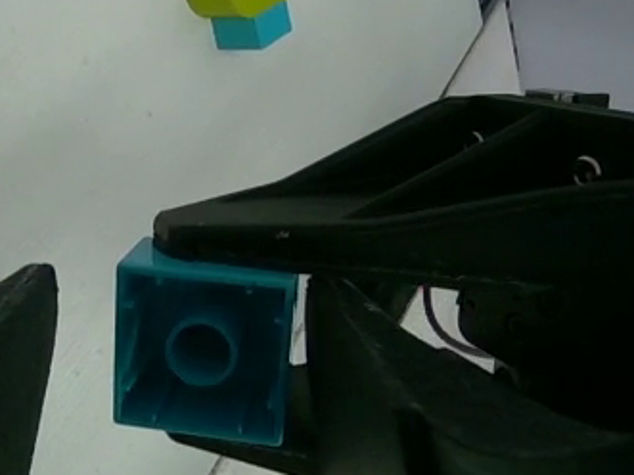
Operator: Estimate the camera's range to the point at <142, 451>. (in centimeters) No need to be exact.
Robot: ~43 cm.
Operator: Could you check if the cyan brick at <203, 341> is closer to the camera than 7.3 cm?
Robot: No.
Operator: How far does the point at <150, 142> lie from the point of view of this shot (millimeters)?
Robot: ~386 mm.
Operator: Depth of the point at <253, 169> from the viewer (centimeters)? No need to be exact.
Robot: ~47 cm.
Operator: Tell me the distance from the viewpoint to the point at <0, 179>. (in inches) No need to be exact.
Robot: ~12 in.
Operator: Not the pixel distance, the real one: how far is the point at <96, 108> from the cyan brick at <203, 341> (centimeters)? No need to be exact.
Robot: ~25 cm.
